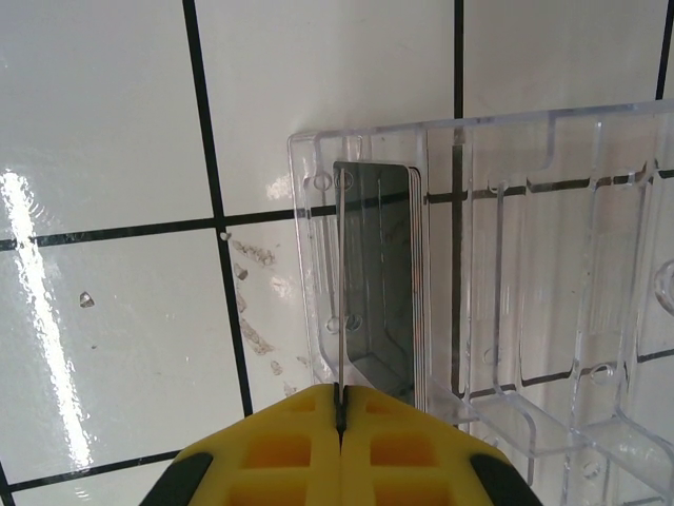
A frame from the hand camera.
> How far into the scene is the thin credit card @ (339,286), counting from the camera? [cm]
Roughly 17.6 cm
> How far into the scene is the spot at (494,324), counting from the camera? [cm]
Roughly 20.0 cm
> How far into the scene is the spot at (559,411), counting from the camera? [cm]
Roughly 22.3 cm
> How far into the scene is the spot at (557,194), counting from the camera? [cm]
Roughly 19.0 cm
> How far into the scene is the spot at (126,410), counting from the camera? [cm]
Roughly 17.2 cm
> How far into the scene is the spot at (177,112), counting from the camera? [cm]
Roughly 14.8 cm
> Answer this for the image: the spot at (35,310) closer to the camera than the spot at (456,250)?
Yes
